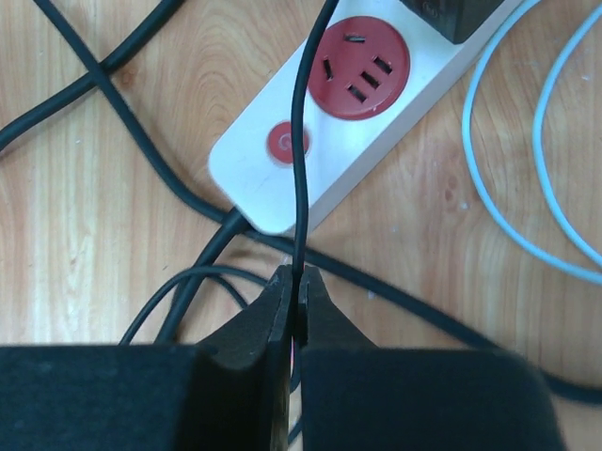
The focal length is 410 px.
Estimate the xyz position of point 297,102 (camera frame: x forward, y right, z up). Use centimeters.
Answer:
(13.5, -0.1, 4.1)

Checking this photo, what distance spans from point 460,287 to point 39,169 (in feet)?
0.725

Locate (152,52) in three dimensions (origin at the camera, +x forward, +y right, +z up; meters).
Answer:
(0.201, -0.073, 0.086)

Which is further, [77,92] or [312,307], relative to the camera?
[77,92]

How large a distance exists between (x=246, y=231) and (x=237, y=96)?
6.4cm

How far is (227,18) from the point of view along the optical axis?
0.620 feet

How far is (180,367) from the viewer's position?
3.3cm

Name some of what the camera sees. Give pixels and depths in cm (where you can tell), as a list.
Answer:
- thin black cable (298,188)
- power strip (245,177): 15.2 cm

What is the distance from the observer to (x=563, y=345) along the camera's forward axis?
5.65 inches

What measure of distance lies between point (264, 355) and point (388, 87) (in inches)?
3.99

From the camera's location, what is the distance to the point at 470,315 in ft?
0.504

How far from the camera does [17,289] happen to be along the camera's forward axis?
0.226 meters

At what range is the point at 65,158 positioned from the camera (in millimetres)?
217

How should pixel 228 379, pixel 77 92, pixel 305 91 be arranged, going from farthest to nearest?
pixel 77 92
pixel 305 91
pixel 228 379

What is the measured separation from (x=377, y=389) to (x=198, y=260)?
0.498ft

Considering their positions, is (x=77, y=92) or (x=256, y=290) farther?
(x=77, y=92)

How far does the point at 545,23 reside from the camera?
0.482ft

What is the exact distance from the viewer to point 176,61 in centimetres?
19.7
